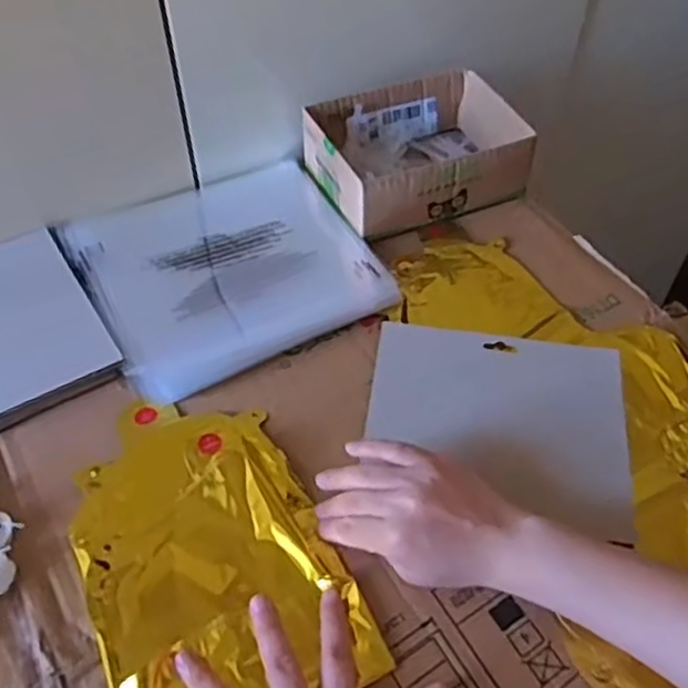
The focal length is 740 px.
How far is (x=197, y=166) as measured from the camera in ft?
2.312

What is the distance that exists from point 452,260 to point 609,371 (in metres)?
0.179

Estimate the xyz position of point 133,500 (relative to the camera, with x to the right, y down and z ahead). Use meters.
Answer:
(-0.136, 0.102, 0.513)

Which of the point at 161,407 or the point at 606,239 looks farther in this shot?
the point at 606,239

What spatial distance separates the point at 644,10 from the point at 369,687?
1.256 m

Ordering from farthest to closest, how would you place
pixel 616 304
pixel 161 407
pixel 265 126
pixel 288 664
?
pixel 265 126 → pixel 616 304 → pixel 161 407 → pixel 288 664

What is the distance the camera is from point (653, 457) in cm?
53.7

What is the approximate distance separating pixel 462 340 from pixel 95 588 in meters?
0.313

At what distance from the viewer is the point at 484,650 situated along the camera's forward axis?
46.0cm

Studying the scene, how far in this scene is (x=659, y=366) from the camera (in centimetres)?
58.8

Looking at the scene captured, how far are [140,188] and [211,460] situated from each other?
302mm

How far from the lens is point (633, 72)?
4.389 feet

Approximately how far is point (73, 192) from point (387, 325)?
305 millimetres

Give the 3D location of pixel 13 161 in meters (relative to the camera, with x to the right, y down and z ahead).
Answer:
(-0.273, -0.155, 0.649)

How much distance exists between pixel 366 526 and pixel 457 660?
98 mm

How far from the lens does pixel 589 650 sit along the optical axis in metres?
0.457

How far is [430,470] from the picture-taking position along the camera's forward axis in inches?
18.27

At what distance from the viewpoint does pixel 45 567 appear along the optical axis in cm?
49.2

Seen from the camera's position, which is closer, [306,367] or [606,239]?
[306,367]

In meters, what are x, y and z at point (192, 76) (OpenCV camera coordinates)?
(-0.136, -0.244, 0.682)

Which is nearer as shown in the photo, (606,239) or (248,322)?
(248,322)

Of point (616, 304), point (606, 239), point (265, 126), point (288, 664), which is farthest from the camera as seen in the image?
point (606, 239)

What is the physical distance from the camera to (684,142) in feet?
4.432
